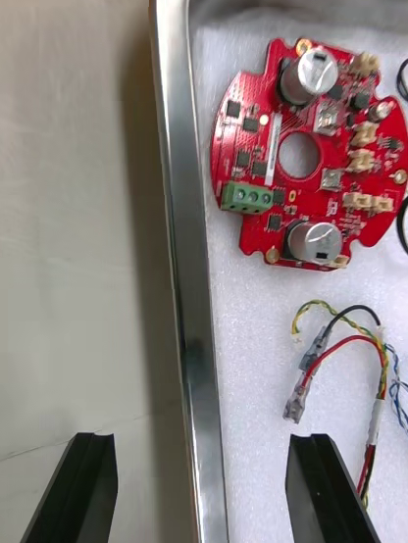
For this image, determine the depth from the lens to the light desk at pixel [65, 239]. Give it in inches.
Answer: It's about 5.3 inches away.
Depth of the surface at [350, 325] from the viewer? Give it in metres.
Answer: Close to 0.191 metres.
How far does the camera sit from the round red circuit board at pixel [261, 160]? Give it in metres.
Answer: The round red circuit board at pixel [261, 160] sits about 0.146 metres away.
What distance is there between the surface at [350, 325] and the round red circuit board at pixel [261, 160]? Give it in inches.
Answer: ~3.8 inches
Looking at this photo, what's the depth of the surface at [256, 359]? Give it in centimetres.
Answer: 17.5 centimetres.
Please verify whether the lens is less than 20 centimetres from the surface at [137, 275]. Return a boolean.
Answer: true
